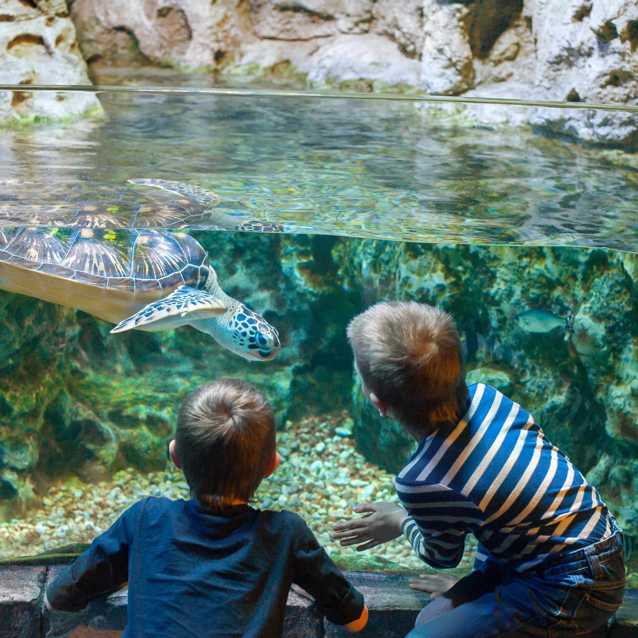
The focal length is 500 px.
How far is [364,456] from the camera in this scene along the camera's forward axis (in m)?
2.69

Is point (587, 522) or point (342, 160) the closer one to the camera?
point (587, 522)

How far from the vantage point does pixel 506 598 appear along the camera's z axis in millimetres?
1479

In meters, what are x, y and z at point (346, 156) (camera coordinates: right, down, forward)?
(0.17, -0.98, 3.06)

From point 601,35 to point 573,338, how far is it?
14.9ft

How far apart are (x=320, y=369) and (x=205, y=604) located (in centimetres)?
201

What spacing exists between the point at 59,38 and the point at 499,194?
21.7 ft

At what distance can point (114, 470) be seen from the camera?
8.19ft

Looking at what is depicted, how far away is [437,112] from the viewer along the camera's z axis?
16.7ft

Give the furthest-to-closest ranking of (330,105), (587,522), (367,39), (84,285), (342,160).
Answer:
(367,39) > (330,105) > (342,160) > (84,285) > (587,522)

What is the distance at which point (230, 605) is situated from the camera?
1153 mm

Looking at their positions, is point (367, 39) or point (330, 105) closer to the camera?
point (330, 105)

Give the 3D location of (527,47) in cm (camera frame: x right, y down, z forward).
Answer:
(297, -386, 719)

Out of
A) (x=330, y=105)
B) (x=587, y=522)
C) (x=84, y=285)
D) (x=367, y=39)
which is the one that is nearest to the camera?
(x=587, y=522)

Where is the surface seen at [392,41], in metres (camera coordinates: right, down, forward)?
(1.25, -4.74, 8.62)

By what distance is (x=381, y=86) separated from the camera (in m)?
7.66

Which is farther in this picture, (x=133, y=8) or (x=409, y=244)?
(x=133, y=8)

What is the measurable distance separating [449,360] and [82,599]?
3.92 feet

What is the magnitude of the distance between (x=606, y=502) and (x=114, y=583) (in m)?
2.25

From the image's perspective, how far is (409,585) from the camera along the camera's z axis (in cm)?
201

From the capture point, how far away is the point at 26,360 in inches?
95.8

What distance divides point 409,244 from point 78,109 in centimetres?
404

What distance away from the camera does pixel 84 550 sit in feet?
6.67
